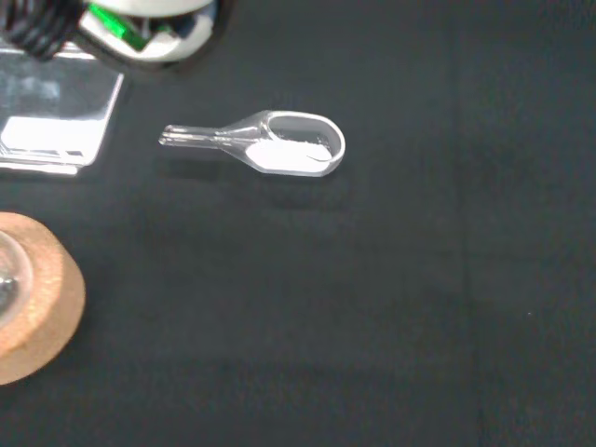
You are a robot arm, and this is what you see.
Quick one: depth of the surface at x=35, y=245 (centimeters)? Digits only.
27.0

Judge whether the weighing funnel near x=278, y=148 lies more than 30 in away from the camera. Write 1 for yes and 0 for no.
0

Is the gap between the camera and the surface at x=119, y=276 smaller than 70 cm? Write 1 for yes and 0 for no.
1

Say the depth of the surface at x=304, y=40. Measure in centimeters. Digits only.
38.2

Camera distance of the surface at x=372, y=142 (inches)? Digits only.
13.4

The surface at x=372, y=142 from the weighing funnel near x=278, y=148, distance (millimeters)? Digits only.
56

